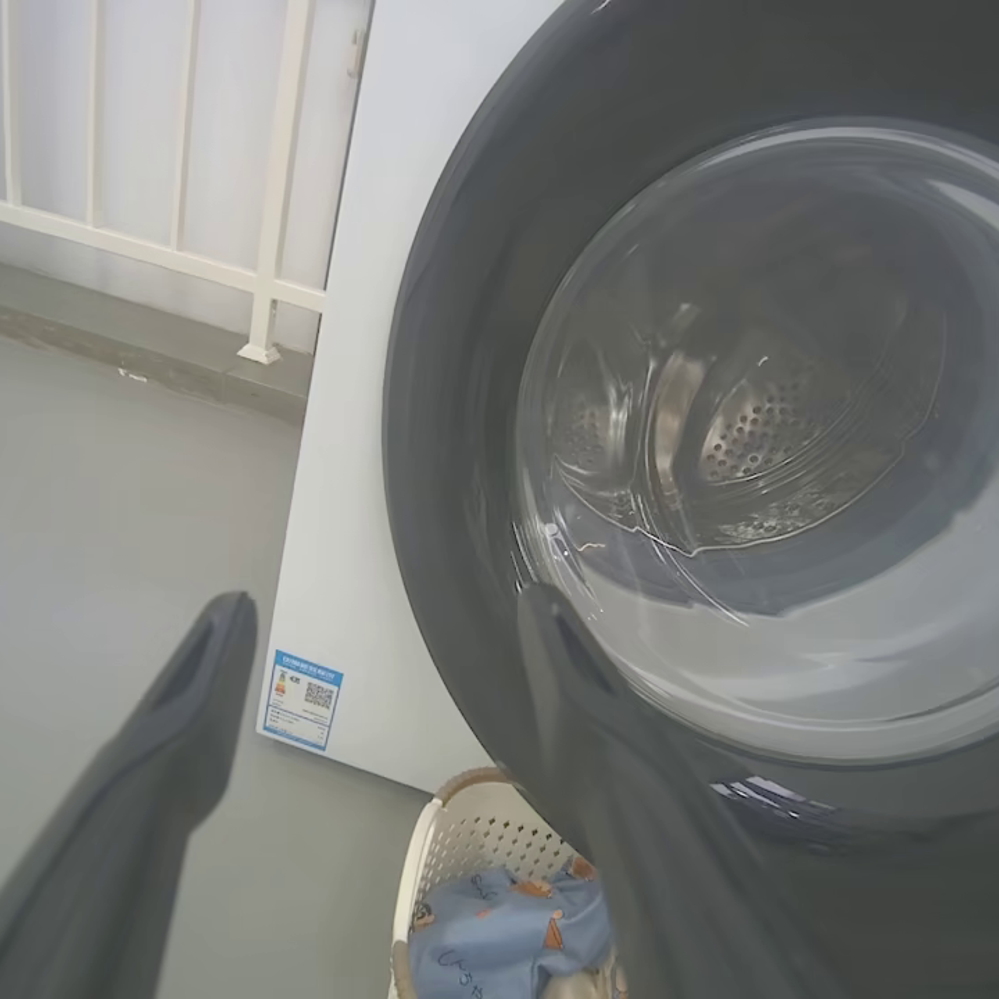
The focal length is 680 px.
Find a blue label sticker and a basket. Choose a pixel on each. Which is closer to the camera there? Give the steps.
Blue label sticker: at (304, 684), depth: about 58.7 cm
Basket: at (483, 830), depth: about 51.8 cm
Depths: 51.8 < 58.7
Answer: basket
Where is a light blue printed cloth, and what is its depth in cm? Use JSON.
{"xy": [508, 931], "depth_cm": 42.3}
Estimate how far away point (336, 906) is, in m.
0.519
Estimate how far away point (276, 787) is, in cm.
59.7
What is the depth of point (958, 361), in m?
0.393
